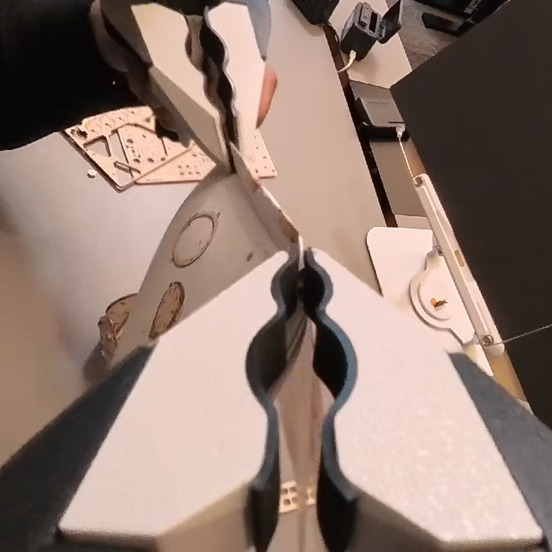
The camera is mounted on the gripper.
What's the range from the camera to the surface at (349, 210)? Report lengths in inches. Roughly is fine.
28 inches.
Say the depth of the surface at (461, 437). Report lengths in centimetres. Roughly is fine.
7 centimetres.
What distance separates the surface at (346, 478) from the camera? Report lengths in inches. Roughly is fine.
3 inches.
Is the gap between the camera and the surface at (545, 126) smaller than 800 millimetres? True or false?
True.
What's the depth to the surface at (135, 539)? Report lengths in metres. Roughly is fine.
0.06 metres.
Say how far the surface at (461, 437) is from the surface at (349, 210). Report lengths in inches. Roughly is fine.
25 inches.
